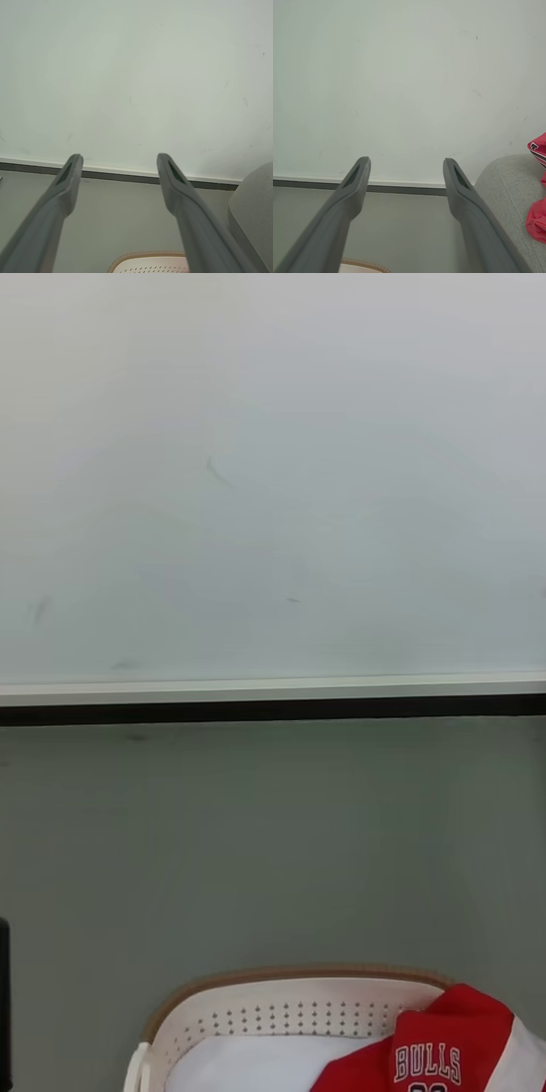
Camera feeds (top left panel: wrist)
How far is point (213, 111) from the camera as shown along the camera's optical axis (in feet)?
2.371

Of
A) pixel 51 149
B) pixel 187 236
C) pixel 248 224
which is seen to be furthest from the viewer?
pixel 51 149

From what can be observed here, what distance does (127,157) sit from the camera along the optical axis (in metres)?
0.763

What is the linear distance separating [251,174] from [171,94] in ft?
1.232

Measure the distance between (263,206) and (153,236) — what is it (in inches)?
13.52

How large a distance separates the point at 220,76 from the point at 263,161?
482 millimetres

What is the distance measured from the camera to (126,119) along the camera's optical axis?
682mm

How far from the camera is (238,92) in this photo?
69.9 centimetres

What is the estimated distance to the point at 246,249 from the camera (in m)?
0.580

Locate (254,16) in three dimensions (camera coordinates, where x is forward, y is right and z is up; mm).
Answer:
(586, 352, 361)

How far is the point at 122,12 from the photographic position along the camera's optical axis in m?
0.527

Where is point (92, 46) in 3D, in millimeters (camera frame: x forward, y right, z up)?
(552, -133, 272)

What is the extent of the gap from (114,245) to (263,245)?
0.427 m

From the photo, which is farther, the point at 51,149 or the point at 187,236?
the point at 51,149

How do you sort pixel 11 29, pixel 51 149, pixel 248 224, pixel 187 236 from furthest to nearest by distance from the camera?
1. pixel 51 149
2. pixel 248 224
3. pixel 11 29
4. pixel 187 236

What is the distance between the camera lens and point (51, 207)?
0.219 ft

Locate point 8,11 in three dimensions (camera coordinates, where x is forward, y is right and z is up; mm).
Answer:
(472, -355, 350)

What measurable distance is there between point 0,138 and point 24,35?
382mm

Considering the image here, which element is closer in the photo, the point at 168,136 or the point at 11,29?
the point at 11,29

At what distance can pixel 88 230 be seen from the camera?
1.891ft

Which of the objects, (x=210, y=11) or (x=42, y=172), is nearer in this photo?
(x=210, y=11)

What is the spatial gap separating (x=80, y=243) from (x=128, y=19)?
681mm

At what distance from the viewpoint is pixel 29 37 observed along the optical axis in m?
0.511
